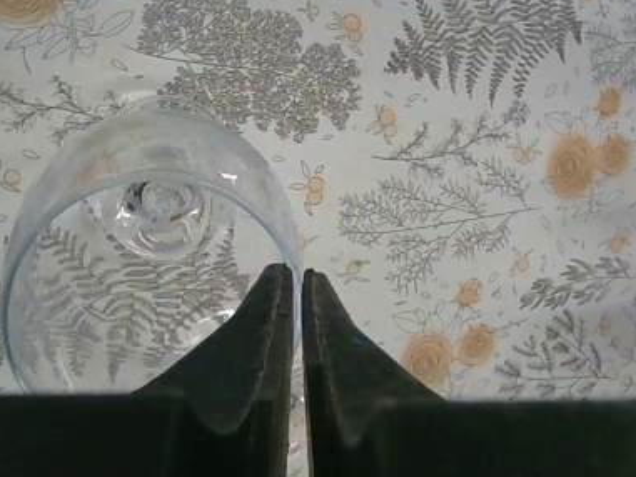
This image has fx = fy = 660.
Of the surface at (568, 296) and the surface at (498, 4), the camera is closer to the surface at (498, 4).
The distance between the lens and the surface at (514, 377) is 474 millimeters.
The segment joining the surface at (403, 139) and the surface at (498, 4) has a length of 110 millimeters.
